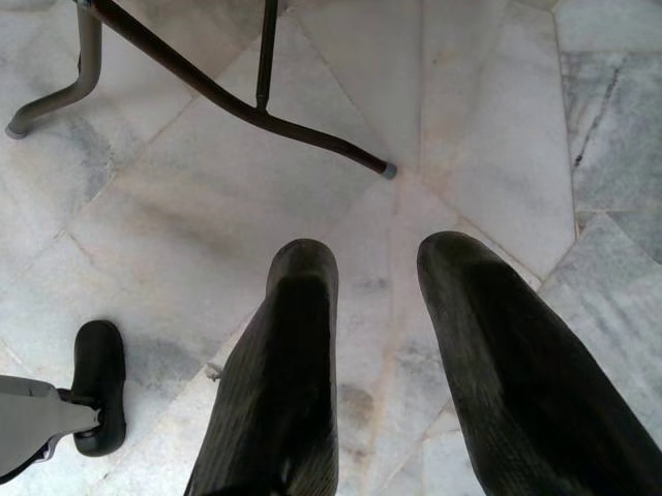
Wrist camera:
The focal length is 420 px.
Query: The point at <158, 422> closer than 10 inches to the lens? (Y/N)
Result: N
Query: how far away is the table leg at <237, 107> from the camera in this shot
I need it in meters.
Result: approximately 0.516 meters
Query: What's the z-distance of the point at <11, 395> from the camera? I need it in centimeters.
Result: approximately 40.8 centimeters
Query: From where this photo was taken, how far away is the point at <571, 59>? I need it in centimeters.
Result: approximately 73.6 centimeters
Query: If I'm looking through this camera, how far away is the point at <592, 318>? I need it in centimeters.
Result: approximately 67.3 centimeters
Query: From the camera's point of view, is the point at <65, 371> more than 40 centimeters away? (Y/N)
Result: Y
